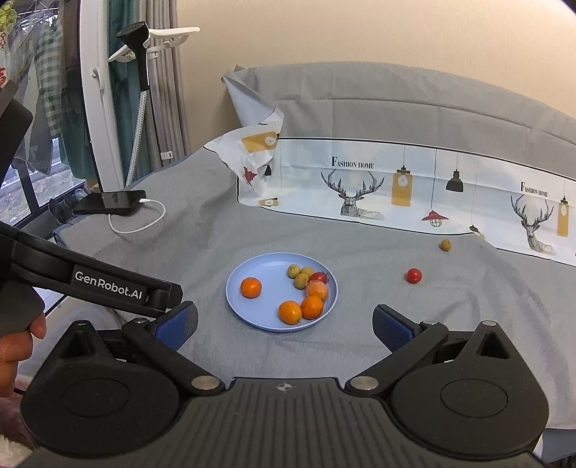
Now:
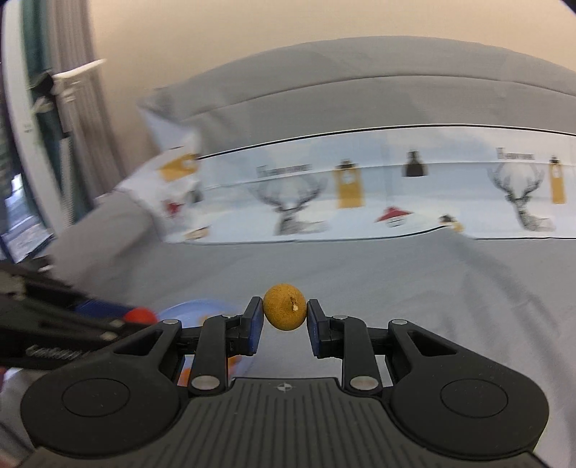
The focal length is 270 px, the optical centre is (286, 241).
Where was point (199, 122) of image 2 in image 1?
[284, 107]
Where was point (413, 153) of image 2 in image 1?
[455, 172]
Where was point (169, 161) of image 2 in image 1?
[254, 134]
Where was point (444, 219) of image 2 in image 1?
[471, 228]
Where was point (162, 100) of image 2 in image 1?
[247, 79]
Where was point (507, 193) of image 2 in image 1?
[522, 219]
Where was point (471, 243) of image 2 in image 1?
[491, 248]
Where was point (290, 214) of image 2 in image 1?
[351, 201]
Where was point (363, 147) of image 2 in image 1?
[418, 159]
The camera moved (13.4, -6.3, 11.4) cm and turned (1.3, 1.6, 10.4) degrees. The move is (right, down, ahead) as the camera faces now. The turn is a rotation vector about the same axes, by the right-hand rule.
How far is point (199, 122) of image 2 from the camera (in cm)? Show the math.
Match in image 1: (284, 107)
Lens distortion: too large to triangulate
Depth by eye ~ 64.9 cm
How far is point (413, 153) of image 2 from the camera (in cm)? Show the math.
Match in image 1: (455, 172)
Lens distortion: too large to triangulate
Depth by eye ~ 55.0 cm
